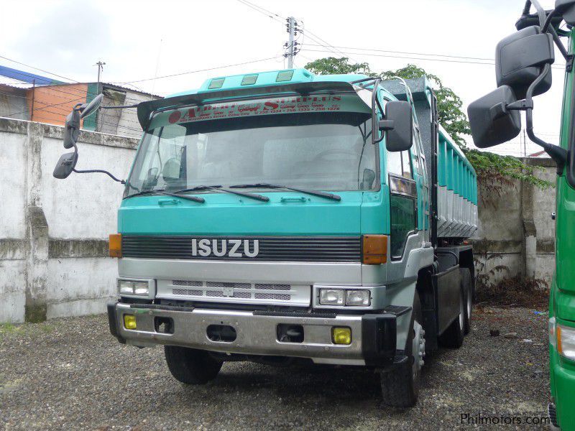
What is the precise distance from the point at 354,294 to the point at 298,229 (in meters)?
0.53

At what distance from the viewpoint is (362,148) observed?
147 inches

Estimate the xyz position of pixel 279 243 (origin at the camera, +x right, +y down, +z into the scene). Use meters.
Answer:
(-0.05, 0.18, 3.61)

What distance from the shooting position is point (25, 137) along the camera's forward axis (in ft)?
25.8

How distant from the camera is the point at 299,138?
153 inches

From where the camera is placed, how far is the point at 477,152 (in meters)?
11.4

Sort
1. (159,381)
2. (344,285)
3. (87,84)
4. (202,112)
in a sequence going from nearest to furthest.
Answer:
(344,285) < (202,112) < (159,381) < (87,84)

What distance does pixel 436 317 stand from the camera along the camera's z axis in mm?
4895

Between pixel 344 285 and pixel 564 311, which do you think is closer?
pixel 564 311

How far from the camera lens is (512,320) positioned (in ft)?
28.7

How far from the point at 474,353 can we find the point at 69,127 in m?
4.92

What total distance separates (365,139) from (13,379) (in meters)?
4.11

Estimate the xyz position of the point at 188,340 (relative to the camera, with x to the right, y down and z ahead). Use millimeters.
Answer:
(-659, 831, 3744)

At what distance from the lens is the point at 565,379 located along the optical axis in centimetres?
245

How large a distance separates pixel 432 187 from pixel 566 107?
9.84 feet

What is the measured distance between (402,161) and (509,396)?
7.28ft

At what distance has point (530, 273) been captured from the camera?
11109 mm

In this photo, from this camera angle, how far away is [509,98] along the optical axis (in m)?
2.54

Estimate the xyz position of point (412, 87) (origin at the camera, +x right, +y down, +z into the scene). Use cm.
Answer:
(129, -132, 579)

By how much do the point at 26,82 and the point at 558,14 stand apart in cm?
2452

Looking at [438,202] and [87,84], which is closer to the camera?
[438,202]

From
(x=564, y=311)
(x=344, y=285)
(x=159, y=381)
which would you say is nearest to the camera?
(x=564, y=311)

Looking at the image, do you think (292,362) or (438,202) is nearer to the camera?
(292,362)
